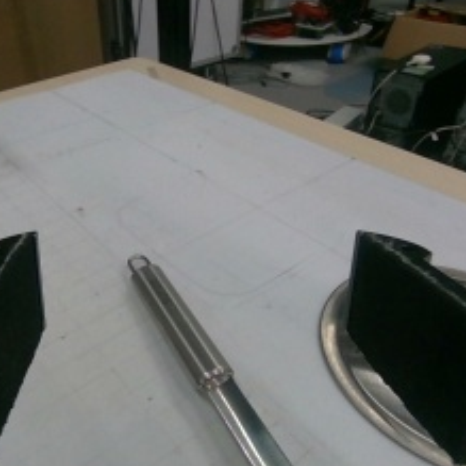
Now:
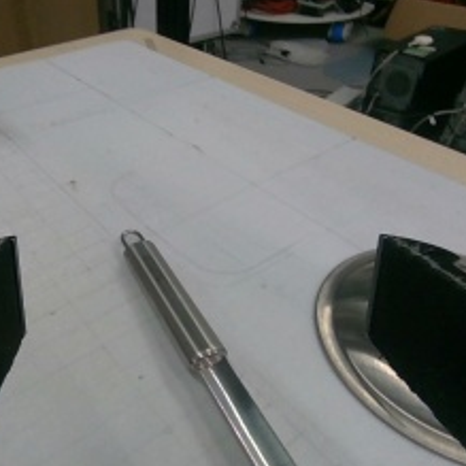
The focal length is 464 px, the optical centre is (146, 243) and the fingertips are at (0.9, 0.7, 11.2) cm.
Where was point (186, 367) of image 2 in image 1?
[194, 388]
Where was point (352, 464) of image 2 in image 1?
out of view
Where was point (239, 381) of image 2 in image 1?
[246, 401]
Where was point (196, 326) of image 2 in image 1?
[203, 347]
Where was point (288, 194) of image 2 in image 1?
[290, 216]
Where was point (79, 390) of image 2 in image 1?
[91, 412]
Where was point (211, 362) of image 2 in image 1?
[218, 382]
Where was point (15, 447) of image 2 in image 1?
out of view
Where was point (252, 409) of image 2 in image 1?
[259, 428]
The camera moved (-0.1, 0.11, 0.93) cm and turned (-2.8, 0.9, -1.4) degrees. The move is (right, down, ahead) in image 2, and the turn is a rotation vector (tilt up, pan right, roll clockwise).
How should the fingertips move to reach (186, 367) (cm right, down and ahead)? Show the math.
In image 1: (194, 388)
Lens distortion: small
Corrected for the turn = (194, 388) rotated by (2.8, -0.9, 1.4) degrees = (183, 364)
Parallax in x = 183 - 186 = -3 px, too small to triangulate
Estimated depth ~ 24.1 cm
Right of the camera = (x - centre x) * depth / focal length = (186 - 146) * 24.1 / 464 = 2.1 cm
Down from the camera = (y - centre y) * depth / focal length = (367 - 243) * 24.1 / 464 = 6.4 cm
From the fingertips = (right, down, depth) - fingertips = (2.1, 6.4, 24.1) - (0.9, 0.7, 11.2) = (1.2, 5.7, 12.9) cm
Between the fingers? no
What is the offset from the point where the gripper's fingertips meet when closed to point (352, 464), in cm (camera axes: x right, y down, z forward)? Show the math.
In image 1: out of view, so can't triangulate
Estimated depth ~ 20.0 cm
Right of the camera = (x - centre x) * depth / focal length = (352 - 146) * 20.0 / 464 = 8.9 cm
Down from the camera = (y - centre y) * depth / focal length = (464 - 243) * 20.0 / 464 = 9.5 cm
From the fingertips = (right, down, depth) - fingertips = (8.9, 9.5, 20.0) - (0.9, 0.7, 11.2) = (8.0, 8.8, 8.8) cm
Between the fingers? no
